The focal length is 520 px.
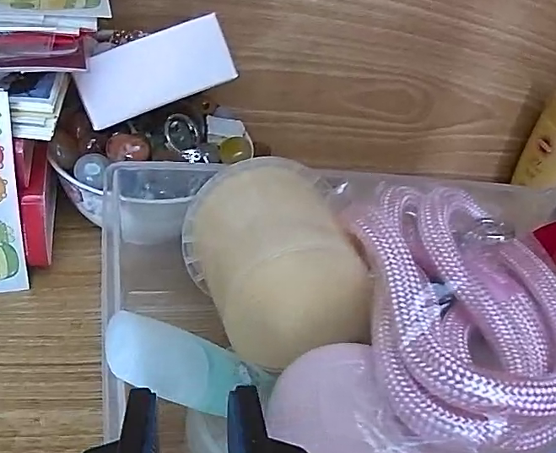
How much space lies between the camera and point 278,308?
0.532ft

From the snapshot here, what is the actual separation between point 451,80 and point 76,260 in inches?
11.27

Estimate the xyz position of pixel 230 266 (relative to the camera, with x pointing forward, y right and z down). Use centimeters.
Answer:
(16.8, -1.5, 1.3)

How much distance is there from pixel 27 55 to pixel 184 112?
0.317 feet

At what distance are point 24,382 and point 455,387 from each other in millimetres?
170

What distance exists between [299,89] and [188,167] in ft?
0.475

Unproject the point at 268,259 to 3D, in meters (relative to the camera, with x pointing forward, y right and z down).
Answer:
(0.160, -0.003, 0.010)

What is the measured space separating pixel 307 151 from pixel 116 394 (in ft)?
0.860

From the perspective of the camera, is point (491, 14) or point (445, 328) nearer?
point (445, 328)

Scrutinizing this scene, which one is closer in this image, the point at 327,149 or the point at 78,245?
the point at 78,245

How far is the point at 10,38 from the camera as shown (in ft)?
0.515

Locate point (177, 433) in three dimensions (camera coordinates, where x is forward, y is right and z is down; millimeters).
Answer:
(194, -39, 83)

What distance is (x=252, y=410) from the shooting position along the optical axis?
104mm

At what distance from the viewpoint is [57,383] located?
0.198 m

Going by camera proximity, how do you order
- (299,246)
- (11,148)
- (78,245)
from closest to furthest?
(299,246)
(11,148)
(78,245)

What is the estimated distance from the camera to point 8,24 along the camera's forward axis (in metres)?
0.153

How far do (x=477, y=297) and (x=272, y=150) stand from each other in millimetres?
218

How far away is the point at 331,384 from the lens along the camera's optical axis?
5.61 inches

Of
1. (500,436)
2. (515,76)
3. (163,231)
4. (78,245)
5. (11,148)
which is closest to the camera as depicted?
(500,436)

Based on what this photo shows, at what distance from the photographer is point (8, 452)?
0.167 meters

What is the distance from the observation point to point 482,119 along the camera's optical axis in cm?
39.2

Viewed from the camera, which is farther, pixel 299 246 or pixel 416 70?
pixel 416 70

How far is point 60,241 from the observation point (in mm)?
263
